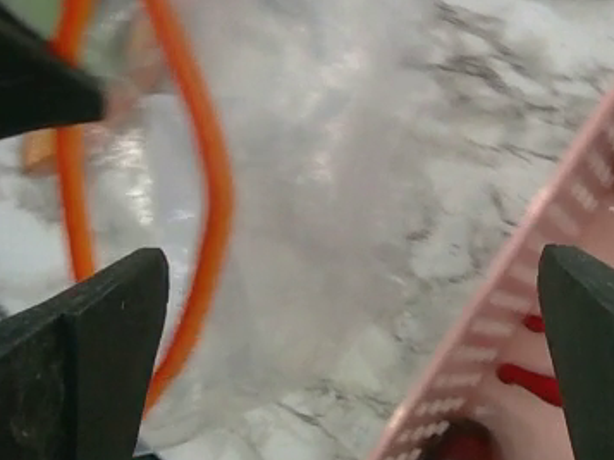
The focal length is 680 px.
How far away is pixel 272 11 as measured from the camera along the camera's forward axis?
464 mm

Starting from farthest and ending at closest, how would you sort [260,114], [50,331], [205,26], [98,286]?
[205,26]
[260,114]
[98,286]
[50,331]

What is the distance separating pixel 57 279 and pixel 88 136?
10.9 cm

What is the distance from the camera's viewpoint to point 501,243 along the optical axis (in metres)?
0.362

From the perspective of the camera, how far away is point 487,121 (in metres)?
0.375

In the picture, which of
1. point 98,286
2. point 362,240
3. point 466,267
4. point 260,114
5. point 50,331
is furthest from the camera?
point 260,114

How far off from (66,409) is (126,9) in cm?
47.6

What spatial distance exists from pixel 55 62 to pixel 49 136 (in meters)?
0.246

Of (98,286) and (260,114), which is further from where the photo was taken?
(260,114)

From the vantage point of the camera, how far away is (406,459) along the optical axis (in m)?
0.320

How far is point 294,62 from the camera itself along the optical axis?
0.448m

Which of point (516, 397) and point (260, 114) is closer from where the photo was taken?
point (516, 397)

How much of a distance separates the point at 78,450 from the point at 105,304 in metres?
0.023

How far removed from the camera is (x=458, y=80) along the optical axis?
1.271 feet

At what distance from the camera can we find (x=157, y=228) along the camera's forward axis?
1.585 ft

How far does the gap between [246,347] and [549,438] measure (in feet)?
0.619

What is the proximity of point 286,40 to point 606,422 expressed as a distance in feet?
1.271

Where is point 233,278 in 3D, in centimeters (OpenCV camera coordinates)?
(-4.6, 3.0, 44.5)

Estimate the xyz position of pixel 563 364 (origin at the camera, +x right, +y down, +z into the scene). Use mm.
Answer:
(50, 26, 129)

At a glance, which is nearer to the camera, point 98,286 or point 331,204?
point 98,286

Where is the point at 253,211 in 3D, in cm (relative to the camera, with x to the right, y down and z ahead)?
(-3.3, -1.3, 44.5)

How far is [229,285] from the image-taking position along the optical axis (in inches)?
17.54

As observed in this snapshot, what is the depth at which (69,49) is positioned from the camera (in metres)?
0.271
